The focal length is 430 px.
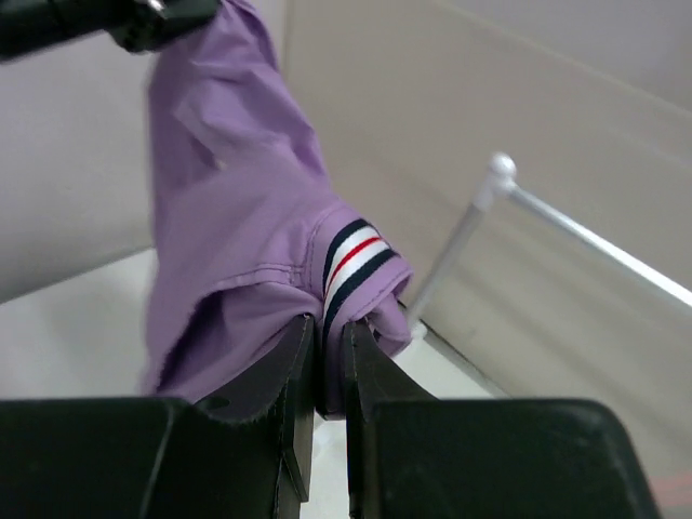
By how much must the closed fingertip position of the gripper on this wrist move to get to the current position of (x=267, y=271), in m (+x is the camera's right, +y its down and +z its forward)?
(-0.024, -0.016, 0.007)

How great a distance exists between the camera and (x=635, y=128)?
0.56m

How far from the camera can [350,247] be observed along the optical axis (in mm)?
150

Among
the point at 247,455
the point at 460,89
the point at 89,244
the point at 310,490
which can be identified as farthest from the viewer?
the point at 89,244

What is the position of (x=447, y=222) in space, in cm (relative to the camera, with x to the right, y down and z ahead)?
(18.7, -7.7, 81.1)

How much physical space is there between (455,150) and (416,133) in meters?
0.08

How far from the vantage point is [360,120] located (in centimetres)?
85.5

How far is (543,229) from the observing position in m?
0.69

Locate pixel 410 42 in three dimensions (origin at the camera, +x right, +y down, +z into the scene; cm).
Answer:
(10.6, -37.4, 72.2)

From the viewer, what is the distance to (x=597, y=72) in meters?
0.58

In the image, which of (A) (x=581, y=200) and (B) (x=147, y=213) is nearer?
(A) (x=581, y=200)

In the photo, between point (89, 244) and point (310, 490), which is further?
point (89, 244)

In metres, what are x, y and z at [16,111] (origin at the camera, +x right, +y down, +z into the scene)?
(-0.501, -0.228, 0.638)

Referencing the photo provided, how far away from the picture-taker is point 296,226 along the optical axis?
0.535ft

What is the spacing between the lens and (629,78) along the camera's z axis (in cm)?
57.4

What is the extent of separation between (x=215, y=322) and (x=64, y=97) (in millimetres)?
690

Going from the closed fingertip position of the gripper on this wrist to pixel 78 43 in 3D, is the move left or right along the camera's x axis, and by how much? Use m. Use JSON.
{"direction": "left", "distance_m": 0.399}

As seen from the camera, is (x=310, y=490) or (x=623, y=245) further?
(x=623, y=245)

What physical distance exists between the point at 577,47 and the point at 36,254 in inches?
38.94

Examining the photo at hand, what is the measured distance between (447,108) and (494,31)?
0.13m

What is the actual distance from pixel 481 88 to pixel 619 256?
376mm

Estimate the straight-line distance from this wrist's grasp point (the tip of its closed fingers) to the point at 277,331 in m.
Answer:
0.02

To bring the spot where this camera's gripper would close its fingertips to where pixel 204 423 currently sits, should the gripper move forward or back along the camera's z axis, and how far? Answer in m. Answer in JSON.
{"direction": "back", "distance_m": 0.114}

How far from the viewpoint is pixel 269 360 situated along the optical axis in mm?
97

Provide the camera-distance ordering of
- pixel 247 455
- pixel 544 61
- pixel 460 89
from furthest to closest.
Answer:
pixel 460 89 → pixel 544 61 → pixel 247 455

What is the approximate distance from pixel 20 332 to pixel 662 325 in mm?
1013

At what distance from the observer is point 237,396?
0.08m
